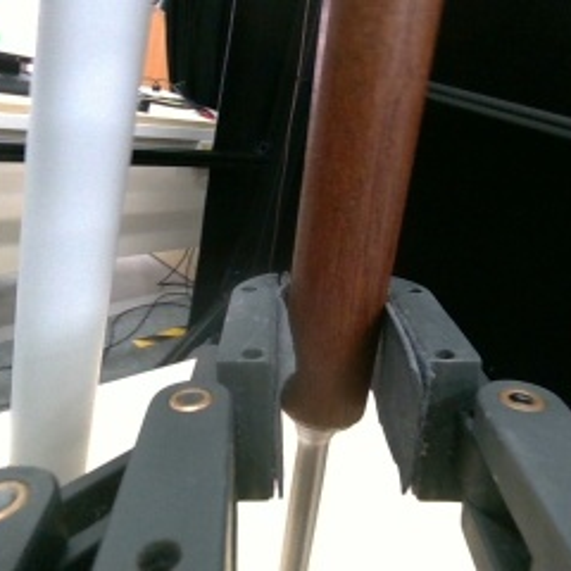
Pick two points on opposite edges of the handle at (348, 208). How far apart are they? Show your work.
True size ≈ 1.8 cm
Endpoints: (299, 199), (400, 218)
Size in pixels = √((400 − 299)² + (218 − 199)²) = 103 px
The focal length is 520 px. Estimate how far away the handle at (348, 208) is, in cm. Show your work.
Distance from the camera = focal length × true size ÷ size in pixels = 520 × 1.8 ÷ 103 = 9.1 cm
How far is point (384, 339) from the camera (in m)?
0.096
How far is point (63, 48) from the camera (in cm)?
8.8
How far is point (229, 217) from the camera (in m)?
1.503
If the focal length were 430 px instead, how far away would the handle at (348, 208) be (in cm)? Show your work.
Distance from the camera = focal length × true size ÷ size in pixels = 430 × 1.8 ÷ 103 = 7.5 cm
